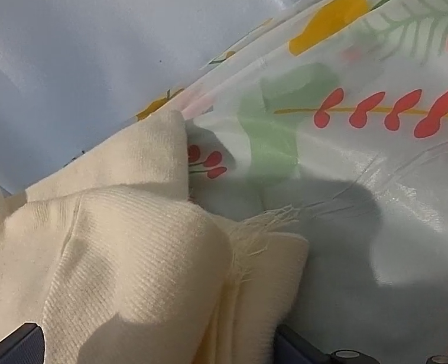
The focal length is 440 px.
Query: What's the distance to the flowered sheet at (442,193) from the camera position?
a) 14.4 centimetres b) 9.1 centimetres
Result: a
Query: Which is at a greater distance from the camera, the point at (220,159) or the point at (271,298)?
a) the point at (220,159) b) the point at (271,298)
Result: a
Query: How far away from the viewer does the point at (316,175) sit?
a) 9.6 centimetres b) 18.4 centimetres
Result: b
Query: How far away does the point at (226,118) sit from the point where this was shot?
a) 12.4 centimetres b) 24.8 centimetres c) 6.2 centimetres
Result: b
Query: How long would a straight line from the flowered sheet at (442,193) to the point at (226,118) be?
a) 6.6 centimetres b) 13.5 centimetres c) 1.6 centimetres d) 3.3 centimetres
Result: b
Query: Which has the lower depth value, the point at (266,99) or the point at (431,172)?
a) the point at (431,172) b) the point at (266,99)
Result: a
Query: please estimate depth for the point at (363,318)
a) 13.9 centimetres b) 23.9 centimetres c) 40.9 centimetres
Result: a
